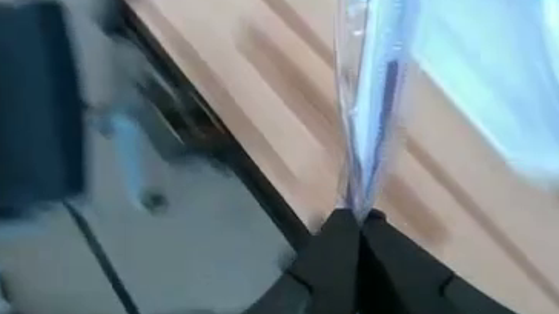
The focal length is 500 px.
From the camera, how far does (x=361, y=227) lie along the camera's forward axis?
0.094 meters

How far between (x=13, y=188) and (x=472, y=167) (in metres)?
1.294

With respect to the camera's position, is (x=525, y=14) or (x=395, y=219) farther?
(x=395, y=219)

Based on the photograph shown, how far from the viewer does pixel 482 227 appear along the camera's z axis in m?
0.283

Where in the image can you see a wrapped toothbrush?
(378, 6)

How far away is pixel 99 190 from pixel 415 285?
7.104 ft

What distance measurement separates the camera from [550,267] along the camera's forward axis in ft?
0.857

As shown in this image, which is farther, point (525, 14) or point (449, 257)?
point (449, 257)

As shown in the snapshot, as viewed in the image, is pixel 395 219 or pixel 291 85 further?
pixel 291 85

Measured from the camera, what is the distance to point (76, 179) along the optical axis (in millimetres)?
1237

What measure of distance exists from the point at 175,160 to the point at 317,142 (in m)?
0.107

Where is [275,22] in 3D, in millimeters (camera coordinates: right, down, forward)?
(-2, -98, 363)

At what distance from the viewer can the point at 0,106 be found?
4.256 feet

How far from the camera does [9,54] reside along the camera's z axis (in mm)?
1256

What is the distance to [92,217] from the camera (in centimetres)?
214.7

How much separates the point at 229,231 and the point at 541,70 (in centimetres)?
143.9

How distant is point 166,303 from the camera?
6.173ft

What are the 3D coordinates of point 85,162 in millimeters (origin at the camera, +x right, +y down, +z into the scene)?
(-477, 13, 1259)
